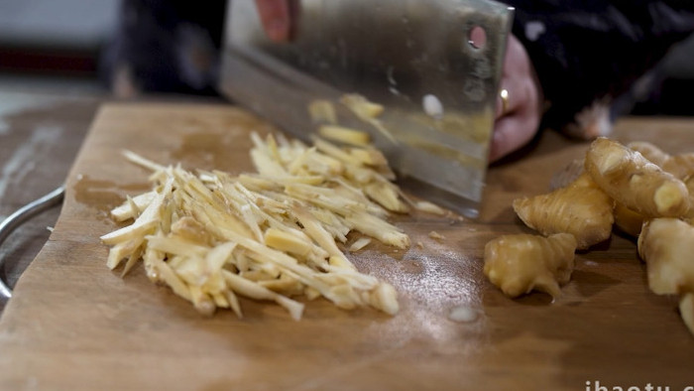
[request] How wide is the peeled ginger chunk at (x=636, y=181) from the gripper's point of view? Give it in inches. Digits only.
[reply] 1.0
[request] how wide the knobby ginger piece at (x=570, y=211) is? Give it in inches. Digits only.
[reply] 1.5
[request] The length of the peeled ginger chunk at (x=636, y=181) is what? Give it in inches. Digits only.
[reply] 2.4
[request] Find the distance between the peeled ginger chunk at (x=636, y=181) and the camera. Give it in inches. Digits only.
[reply] 22.4
